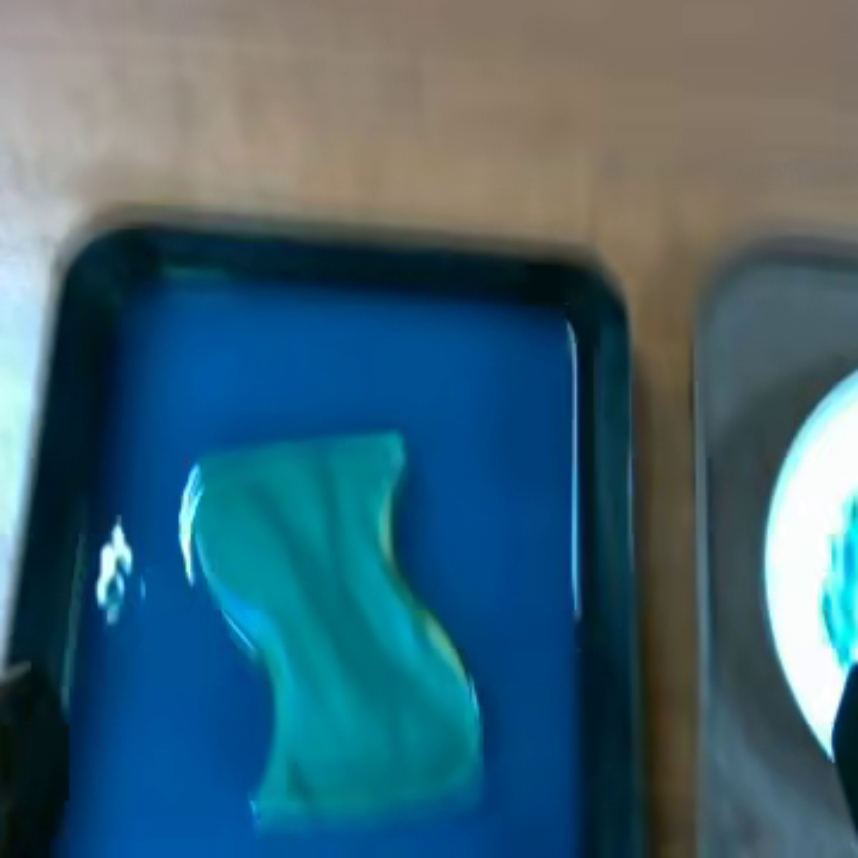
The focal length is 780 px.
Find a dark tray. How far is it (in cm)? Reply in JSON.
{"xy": [251, 334], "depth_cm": 28.4}
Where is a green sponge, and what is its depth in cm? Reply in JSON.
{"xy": [289, 501], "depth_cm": 24.7}
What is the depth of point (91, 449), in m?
0.27
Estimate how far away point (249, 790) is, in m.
0.25
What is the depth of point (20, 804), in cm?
8.6
